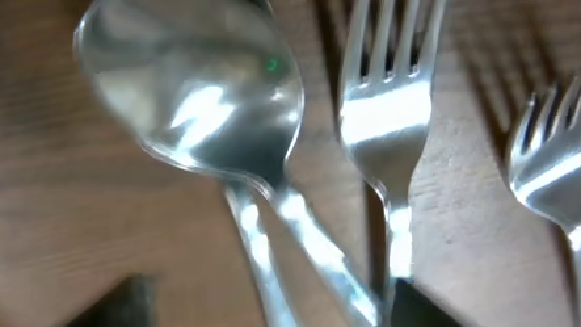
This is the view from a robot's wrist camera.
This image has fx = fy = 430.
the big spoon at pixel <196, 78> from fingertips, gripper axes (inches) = 0.5 to the left; 1.9 up; 0.3 forward
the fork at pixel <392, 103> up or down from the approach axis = up
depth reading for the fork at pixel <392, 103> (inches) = 4.7
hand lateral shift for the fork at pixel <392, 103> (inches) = 1.4 to the right
